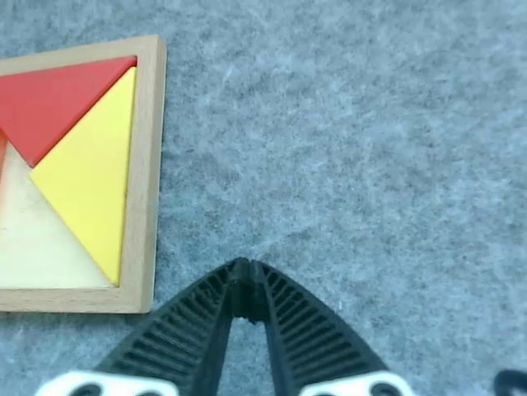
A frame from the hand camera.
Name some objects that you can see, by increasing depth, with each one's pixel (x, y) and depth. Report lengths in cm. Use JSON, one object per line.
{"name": "black plastic part", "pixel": [183, 342], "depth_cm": 8.9}
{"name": "yellow triangle block", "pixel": [83, 178], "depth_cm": 15.7}
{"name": "wooden puzzle tray", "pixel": [81, 127], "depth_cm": 16.3}
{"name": "red triangle block", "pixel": [38, 108], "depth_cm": 17.0}
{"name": "orange puzzle piece", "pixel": [3, 142], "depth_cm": 17.9}

